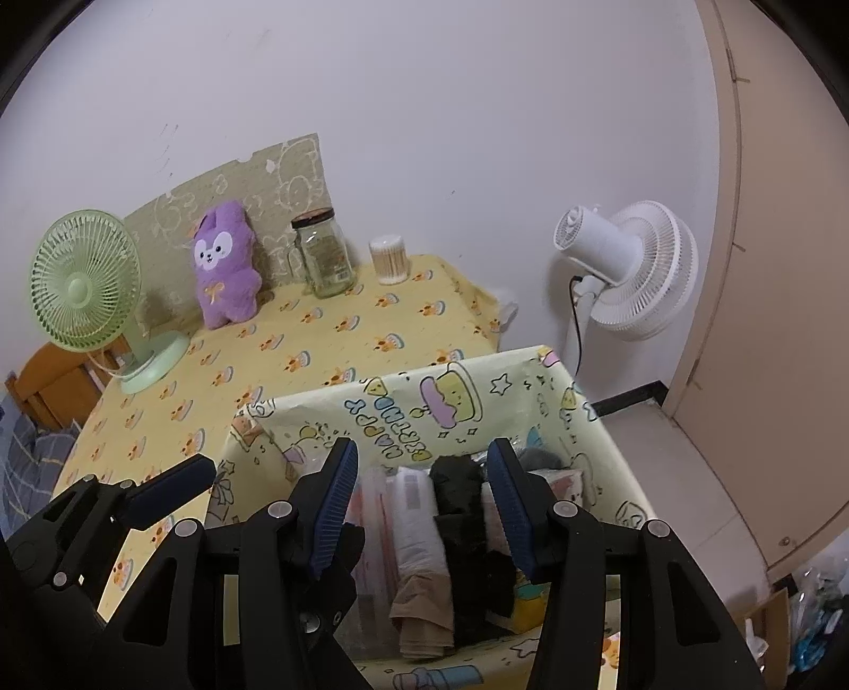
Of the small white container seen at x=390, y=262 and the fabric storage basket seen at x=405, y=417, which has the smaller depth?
fabric storage basket
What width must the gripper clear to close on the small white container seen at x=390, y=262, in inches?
2.2
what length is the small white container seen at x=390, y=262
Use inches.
3.2
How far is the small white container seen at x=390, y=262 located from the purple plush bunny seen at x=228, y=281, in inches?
11.1
